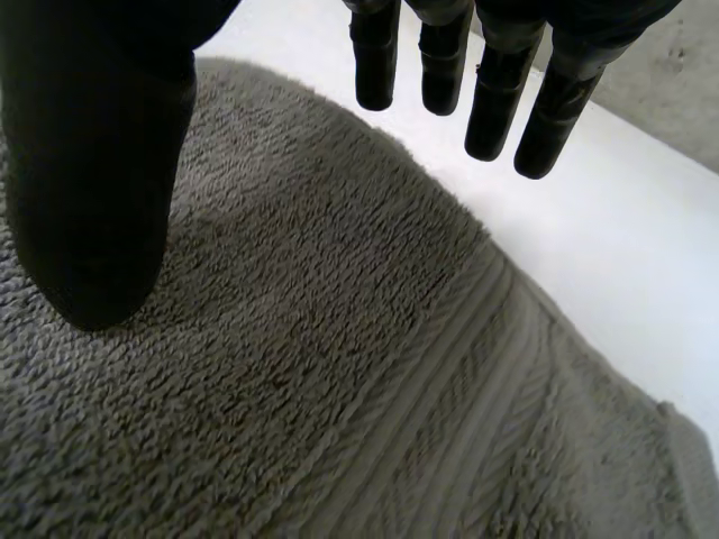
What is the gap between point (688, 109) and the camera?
1.514 ft

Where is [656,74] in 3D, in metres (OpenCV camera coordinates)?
(0.321, -0.204, 0.467)

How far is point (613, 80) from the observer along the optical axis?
493mm

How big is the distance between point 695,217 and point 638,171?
0.205 ft

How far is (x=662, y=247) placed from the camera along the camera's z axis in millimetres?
329

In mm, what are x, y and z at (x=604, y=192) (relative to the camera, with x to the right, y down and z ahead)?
(206, -61, 363)

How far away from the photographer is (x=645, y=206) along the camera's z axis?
36.7cm

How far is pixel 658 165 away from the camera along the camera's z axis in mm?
428

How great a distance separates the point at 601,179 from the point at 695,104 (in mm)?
188

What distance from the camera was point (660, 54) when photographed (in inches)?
18.11

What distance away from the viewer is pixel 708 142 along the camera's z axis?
46.0 cm

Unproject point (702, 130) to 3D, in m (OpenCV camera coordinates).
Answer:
(0.364, -0.142, 0.460)

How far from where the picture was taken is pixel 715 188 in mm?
432

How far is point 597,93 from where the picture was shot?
0.506m

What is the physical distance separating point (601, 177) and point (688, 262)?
9.8cm
